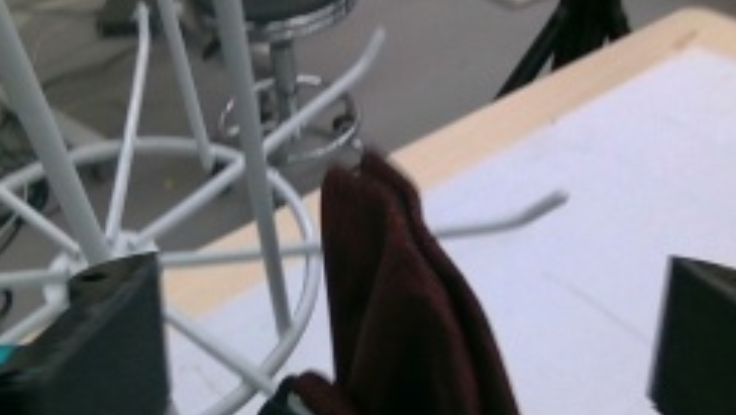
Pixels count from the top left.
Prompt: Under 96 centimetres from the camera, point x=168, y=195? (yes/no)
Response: no

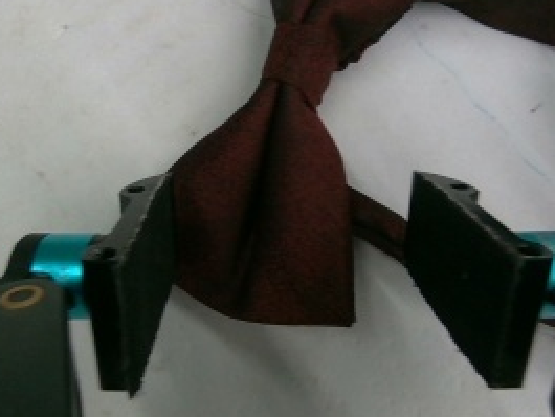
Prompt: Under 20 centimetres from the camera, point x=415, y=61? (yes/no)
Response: yes

